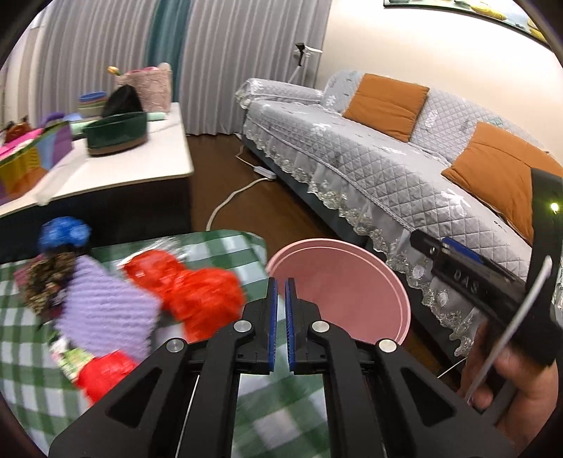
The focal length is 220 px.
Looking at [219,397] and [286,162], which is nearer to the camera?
[219,397]

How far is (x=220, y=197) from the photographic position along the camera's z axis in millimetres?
1006

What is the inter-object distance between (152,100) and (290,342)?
2.713ft

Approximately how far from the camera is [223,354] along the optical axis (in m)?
0.06

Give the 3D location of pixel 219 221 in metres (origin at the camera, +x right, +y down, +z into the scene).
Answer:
(-0.255, -0.034, 0.860)

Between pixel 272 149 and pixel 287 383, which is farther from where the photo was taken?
pixel 272 149

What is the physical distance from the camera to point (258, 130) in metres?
1.28

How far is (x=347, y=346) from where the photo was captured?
0.213 feet

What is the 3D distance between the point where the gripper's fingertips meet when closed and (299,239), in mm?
727

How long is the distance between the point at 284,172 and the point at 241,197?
0.26 metres

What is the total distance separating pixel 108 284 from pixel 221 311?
12.7 centimetres

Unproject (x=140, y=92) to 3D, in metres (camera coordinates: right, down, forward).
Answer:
(-0.483, -0.472, 0.513)

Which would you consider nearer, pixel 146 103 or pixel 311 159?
pixel 146 103

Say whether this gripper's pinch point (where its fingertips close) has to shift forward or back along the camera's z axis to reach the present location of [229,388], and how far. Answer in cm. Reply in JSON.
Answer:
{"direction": "back", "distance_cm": 8.2}

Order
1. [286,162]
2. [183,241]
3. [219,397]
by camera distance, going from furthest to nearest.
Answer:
1. [286,162]
2. [183,241]
3. [219,397]

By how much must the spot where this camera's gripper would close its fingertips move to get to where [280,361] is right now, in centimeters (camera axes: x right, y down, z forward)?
(-0.1, 9.5, 5.5)

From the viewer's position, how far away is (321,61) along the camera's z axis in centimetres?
176.9

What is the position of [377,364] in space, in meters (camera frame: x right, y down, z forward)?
(0.033, 0.047, 0.059)

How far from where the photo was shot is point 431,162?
69.7cm

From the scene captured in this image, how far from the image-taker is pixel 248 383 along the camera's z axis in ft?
0.53

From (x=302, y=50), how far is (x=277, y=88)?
66.6 cm

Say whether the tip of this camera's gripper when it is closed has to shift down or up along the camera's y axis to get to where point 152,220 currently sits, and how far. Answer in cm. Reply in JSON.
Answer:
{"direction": "up", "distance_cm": 4.8}

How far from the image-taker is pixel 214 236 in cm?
31.6

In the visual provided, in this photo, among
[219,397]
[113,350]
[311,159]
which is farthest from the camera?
[311,159]

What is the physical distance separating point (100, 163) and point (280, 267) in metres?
0.36

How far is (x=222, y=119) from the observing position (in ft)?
6.19

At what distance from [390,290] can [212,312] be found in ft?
1.08
